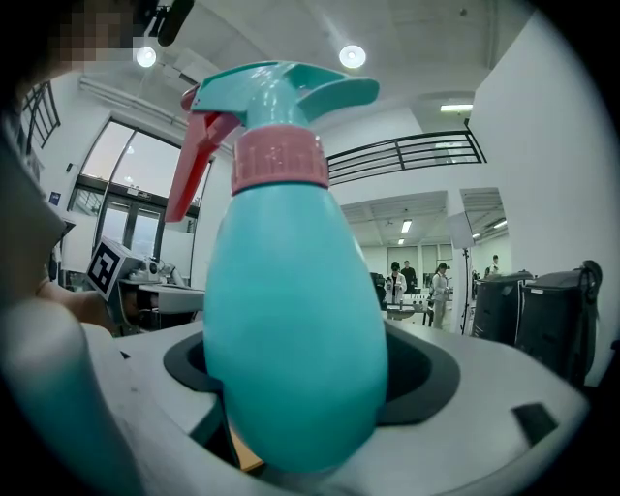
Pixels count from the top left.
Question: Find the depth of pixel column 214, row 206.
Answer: 383 centimetres from the camera.

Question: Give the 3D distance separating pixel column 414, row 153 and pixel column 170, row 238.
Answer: Close to 569 centimetres.

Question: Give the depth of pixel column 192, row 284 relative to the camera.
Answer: Depth: 325 centimetres.

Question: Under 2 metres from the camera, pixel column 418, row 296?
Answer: no

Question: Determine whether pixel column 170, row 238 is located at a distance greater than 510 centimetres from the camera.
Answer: no

